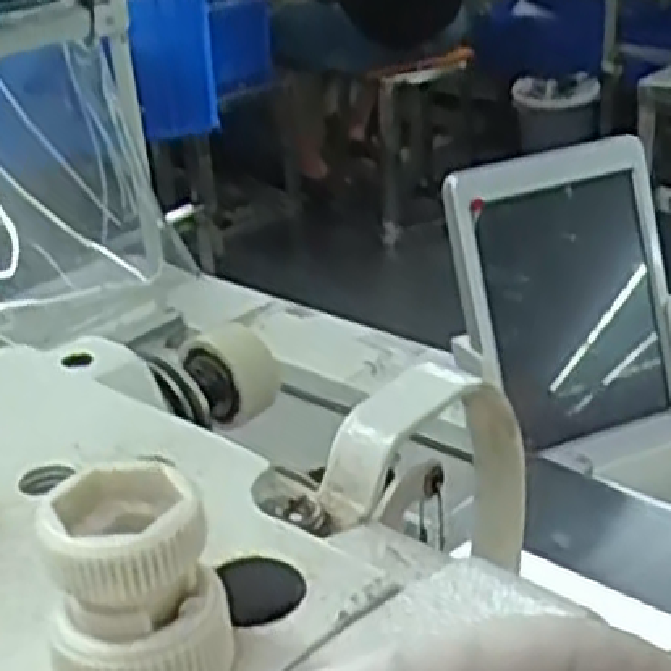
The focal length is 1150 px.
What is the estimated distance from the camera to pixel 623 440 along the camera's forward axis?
77.8cm

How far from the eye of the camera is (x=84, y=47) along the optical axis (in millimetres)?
975

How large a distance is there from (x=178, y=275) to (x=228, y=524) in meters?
0.933

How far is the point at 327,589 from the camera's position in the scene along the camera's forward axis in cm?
13.9

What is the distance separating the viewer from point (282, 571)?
0.143m

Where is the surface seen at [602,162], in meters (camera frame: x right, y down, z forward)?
(0.174, -0.113, 0.746)

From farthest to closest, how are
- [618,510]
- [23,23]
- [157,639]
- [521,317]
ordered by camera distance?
[23,23] → [521,317] → [618,510] → [157,639]

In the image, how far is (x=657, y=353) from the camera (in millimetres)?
770

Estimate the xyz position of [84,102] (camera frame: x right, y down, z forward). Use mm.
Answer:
(-217, -202, 1002)

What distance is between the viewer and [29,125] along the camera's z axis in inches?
36.81

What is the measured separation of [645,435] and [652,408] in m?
0.021

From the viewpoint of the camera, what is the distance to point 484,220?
72.3 cm

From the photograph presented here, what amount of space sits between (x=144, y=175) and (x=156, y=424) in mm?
897

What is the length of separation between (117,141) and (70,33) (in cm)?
10.4

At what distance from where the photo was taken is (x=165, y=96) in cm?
172.9

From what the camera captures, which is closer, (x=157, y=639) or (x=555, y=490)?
(x=157, y=639)

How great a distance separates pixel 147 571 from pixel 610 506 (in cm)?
50.5

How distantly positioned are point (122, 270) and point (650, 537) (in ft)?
1.717

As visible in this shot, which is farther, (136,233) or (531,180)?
(136,233)

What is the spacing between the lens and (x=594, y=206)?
30.09 inches

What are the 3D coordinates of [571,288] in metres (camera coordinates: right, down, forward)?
(0.160, -0.032, 0.776)

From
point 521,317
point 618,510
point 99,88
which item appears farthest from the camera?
point 99,88
